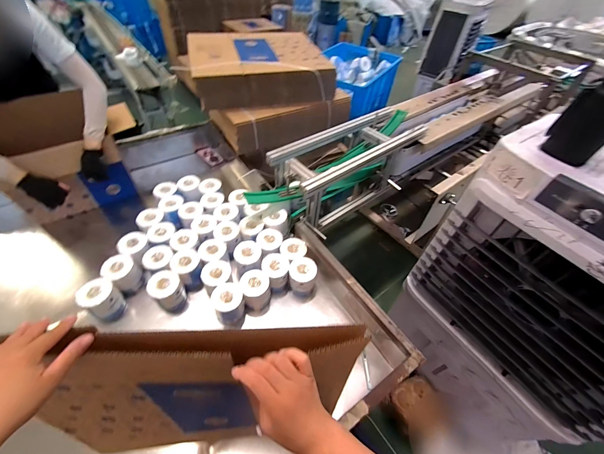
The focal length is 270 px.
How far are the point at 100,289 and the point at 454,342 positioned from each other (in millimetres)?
1317

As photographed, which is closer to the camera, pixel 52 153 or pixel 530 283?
pixel 530 283

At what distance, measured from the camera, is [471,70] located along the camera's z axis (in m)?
2.173

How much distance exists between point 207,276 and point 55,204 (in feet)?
2.489

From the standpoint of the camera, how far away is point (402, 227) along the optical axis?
7.968ft

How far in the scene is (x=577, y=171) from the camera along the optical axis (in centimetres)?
63.4

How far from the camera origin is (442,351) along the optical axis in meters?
1.201

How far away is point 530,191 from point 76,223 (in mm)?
1669

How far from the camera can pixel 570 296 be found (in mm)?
711

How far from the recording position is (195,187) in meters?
1.254

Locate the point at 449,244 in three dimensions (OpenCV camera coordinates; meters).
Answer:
(0.509, 0.060, 0.936)

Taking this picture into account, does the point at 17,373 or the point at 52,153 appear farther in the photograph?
the point at 52,153

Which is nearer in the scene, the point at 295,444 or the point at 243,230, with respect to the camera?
the point at 295,444

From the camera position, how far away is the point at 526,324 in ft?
2.816

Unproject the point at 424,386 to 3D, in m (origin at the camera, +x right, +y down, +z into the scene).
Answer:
(0.623, 0.807, 1.380)

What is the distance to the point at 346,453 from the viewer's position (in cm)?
33.6

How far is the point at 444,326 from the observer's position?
1105 mm

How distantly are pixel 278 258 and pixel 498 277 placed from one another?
28.96 inches

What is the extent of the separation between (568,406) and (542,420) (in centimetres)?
14.5

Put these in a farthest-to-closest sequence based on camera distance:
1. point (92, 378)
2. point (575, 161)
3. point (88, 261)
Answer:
point (88, 261)
point (575, 161)
point (92, 378)

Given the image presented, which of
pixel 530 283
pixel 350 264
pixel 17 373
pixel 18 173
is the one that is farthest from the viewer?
pixel 350 264

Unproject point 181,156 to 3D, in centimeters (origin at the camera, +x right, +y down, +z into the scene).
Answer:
(-73.6, -42.9, 166.4)

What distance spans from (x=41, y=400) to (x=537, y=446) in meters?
2.098
